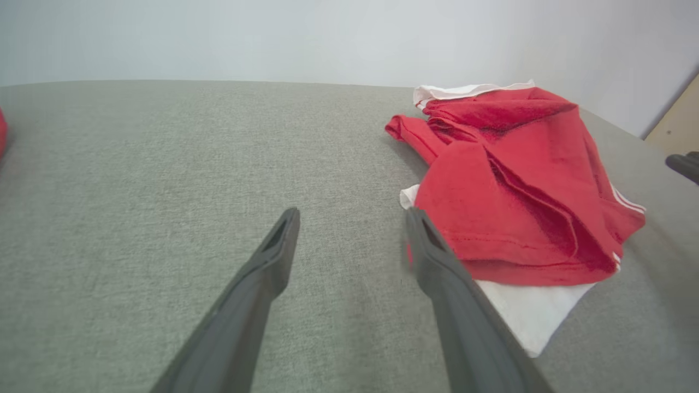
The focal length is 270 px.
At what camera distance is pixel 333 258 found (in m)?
0.169

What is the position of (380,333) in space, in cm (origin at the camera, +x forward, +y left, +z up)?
(14.7, -1.7, -6.9)

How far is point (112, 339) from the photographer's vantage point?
12.3cm

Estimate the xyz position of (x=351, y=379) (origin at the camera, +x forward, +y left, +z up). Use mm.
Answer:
(132, -1, -85)

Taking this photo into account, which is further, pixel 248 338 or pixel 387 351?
pixel 387 351

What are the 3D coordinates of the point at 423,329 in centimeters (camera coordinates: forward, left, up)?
(15.2, -4.3, -6.9)

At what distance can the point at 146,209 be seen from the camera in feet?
0.564

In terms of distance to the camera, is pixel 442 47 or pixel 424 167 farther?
pixel 442 47

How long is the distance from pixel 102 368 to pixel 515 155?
329mm

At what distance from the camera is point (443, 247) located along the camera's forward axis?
88 mm

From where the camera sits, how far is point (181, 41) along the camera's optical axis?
0.453 m

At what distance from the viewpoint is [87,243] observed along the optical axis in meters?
0.150

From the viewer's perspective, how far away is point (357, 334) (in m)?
0.144

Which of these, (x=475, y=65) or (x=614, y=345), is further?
(x=475, y=65)

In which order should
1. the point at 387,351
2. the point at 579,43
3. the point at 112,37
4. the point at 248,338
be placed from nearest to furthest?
the point at 248,338 → the point at 387,351 → the point at 112,37 → the point at 579,43

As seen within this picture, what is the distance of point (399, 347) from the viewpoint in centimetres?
14.4

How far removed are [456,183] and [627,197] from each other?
254 millimetres

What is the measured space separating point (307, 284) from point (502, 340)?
11.4 cm

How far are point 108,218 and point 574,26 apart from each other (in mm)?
1000

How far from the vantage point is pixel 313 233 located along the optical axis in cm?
17.8

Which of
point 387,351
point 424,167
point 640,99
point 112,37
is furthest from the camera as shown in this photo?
point 640,99

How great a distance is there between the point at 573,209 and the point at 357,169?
166 mm

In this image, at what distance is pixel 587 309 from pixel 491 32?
663mm
